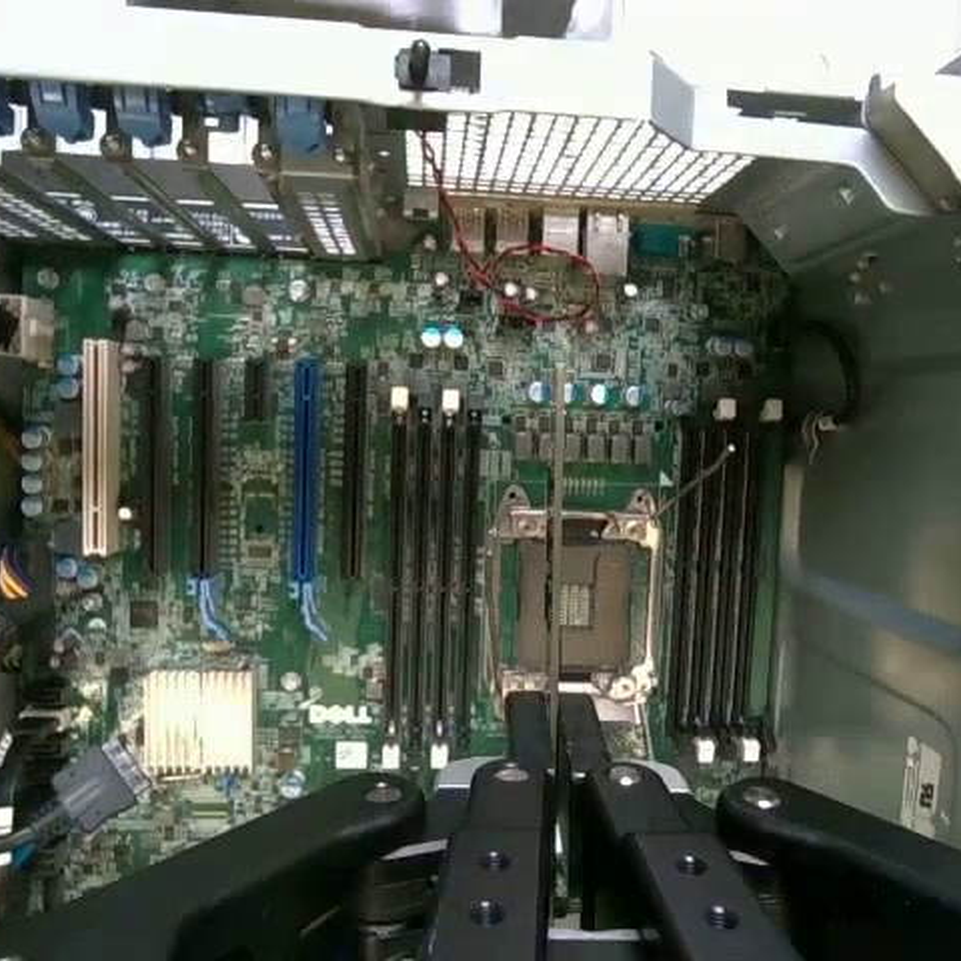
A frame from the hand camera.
> How much is the width of the finned silver heatsink at x=199, y=721, in centimetres?
4.7 centimetres.
> How far into the scene is the finned silver heatsink at x=199, y=721, counting from the camera, in centimetres?
33.5 centimetres.
